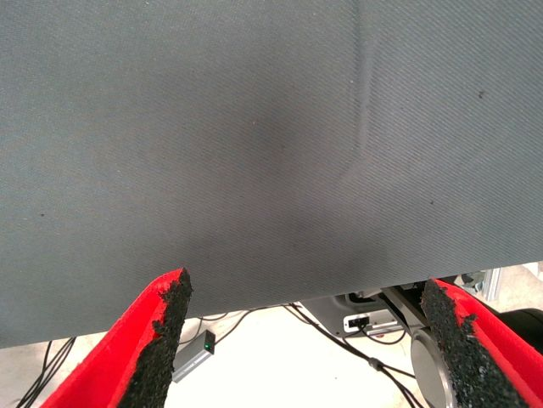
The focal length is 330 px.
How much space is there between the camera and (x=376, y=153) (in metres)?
0.128

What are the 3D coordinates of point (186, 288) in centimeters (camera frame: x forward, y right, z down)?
(9.7, -2.7, 2.4)

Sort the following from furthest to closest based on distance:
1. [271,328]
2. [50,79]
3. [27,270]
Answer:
[271,328], [27,270], [50,79]

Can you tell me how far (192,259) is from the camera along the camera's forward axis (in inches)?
5.45

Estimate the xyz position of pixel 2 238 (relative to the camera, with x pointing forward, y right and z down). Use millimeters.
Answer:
(126, -106, 12)

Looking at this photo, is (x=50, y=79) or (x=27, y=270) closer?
(x=50, y=79)

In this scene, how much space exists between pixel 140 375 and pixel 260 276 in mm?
83

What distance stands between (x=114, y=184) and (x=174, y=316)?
0.062 m

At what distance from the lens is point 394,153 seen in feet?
0.422

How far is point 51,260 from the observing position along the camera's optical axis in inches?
5.18

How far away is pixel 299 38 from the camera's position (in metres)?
0.109

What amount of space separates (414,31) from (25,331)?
0.647ft

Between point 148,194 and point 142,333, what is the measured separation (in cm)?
6.7

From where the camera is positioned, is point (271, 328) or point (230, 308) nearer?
point (230, 308)

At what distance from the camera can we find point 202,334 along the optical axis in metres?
1.195

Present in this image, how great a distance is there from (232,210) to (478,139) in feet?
0.333

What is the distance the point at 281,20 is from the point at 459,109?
7.4 centimetres

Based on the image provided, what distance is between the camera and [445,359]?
0.277 ft

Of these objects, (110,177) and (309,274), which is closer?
(110,177)

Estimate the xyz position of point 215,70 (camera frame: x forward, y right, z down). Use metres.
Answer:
(0.110, -0.021, -0.046)

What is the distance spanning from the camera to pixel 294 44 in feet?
0.358

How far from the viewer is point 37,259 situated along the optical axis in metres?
0.131

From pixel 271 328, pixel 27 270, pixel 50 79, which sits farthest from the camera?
pixel 271 328
